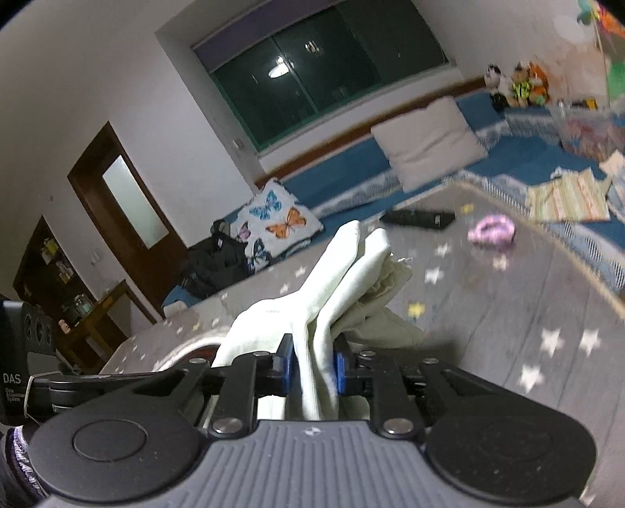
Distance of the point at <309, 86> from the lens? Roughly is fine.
Approx. 2.3 metres.
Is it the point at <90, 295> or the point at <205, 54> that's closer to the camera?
The point at <205, 54>.
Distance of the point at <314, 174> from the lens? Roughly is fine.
Approx. 1.9 metres.
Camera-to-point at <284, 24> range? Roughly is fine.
Approx. 2.0 metres.
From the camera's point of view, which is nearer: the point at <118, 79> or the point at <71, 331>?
The point at <118, 79>.
